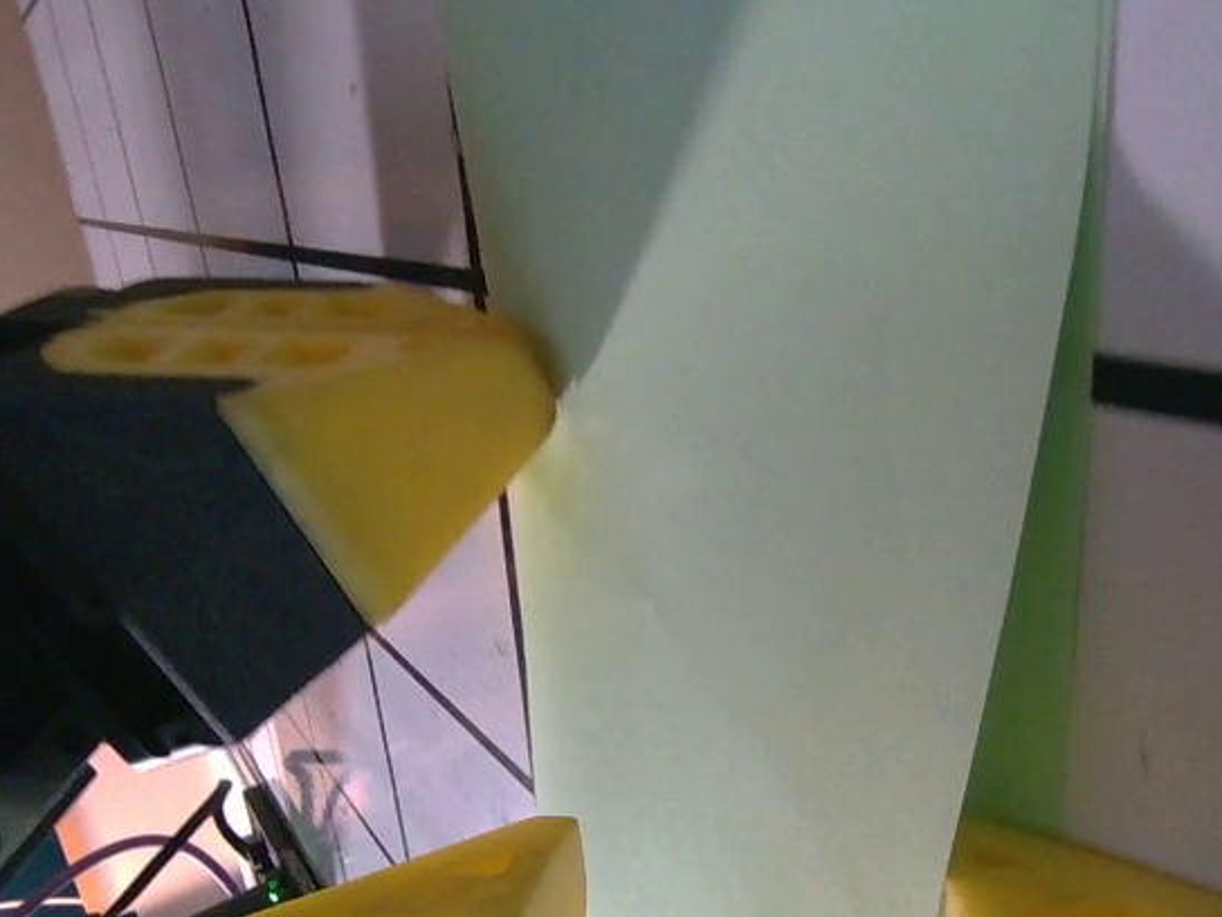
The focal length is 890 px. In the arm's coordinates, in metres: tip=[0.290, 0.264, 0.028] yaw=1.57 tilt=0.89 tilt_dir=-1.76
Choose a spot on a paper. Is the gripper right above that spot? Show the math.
Paper: at (778, 207)
Going straight down, the gripper lands at: (847, 796)
Error right in the picture ≈ -0.008 m
Error up in the picture ≈ 0.065 m
Picture right, in the arm's axes = (cos(yaw), sin(yaw)) = (cos(1.57), sin(1.57)) = (0.001, 1.000)
Picture up, in the arm's axes = (-sin(yaw), cos(yaw)) = (-1.000, 0.001)
Move = error right × picture right + error up × picture up = -0.008 × (0.001, 1.000) + 0.065 × (-1.000, 0.001) = (-0.065, -0.008) m
Target = tip + move = (0.290, 0.264) + (-0.065, -0.008) = (0.225, 0.256) m
Length of the move = √((-0.065)² + (-0.008)²) = 0.065 m
Lined up (within 0.02 m)? 0.065 ≥ 0.02, so no
